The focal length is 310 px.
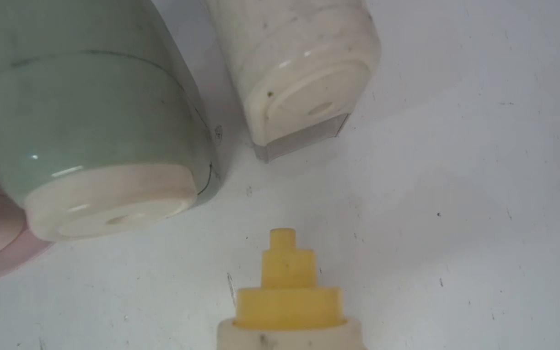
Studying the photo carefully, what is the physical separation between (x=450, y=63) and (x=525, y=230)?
0.101 meters

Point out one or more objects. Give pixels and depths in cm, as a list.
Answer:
- cream sharpener (294, 44): 8.6 cm

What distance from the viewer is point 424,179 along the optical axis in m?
0.182

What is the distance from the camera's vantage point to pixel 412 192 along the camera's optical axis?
0.180 metres

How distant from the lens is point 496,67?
20.3 cm

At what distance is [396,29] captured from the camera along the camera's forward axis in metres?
0.199

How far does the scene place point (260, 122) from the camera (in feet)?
0.338

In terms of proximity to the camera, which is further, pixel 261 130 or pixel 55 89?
pixel 261 130

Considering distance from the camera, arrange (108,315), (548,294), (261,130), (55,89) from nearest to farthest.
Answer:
(55,89), (261,130), (108,315), (548,294)

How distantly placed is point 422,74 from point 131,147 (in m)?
0.174

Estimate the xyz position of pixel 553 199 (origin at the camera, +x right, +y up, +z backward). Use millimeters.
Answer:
(159, -14, -191)

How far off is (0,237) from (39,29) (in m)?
0.079

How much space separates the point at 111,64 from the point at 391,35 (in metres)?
0.168

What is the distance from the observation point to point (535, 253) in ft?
0.601

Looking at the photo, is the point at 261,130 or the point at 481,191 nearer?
the point at 261,130

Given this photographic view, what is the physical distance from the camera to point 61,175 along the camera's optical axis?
7.7 centimetres

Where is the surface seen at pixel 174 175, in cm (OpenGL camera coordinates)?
(-3.2, 0.0, -9.2)

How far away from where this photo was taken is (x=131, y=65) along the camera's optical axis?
0.085m
